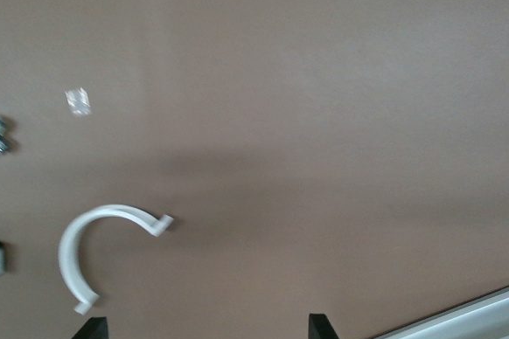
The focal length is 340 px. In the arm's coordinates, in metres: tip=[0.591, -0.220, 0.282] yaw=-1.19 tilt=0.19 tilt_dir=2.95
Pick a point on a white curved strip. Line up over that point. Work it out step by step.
White curved strip: pixel (154, 225)
Where the gripper would land: (246, 187)
Gap right in the picture: about -0.122 m
Gap up in the picture: about -0.049 m
Picture right, in the arm's axes = (cos(yaw), sin(yaw)) = (cos(-1.19), sin(-1.19)) = (0.372, -0.928)
Picture up, in the arm's axes = (-sin(yaw), cos(yaw)) = (0.928, 0.372)
Move = gap right * picture right + gap up * picture up = -0.122 * (0.372, -0.928) + (-0.049) * (0.928, 0.372) = (-0.091, 0.095) m
Goal = tip + move = (0.591, -0.220) + (-0.091, 0.095) = (0.500, -0.125) m
Distance to move = sqrt((-0.091)^2 + 0.095^2) = 0.132 m
Lined up before moving (within 0.02 m)? 0.132 >= 0.02, so no
